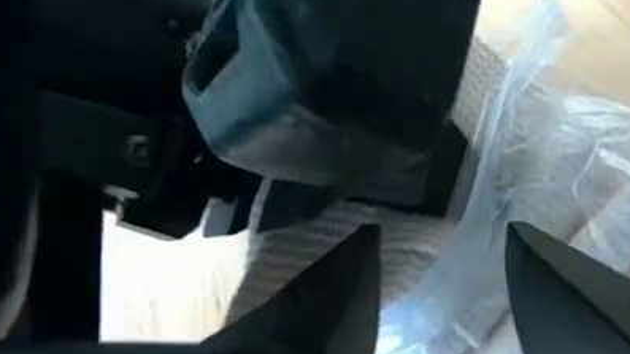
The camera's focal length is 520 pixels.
Is the point at [519, 262] at a shallower depth than the point at [116, 262]? True or false?
Answer:
True.
Range to the point at [521, 200], in inches? No need to be exact.
Answer:
6 inches.
In terms of distance from the camera, does the point at [132, 277] exceed the point at [557, 16]? True or false?
Answer:
True.
Depth estimate for the point at [529, 240], please. (Unit: inches) No need to be exact.
Answer:
4 inches.
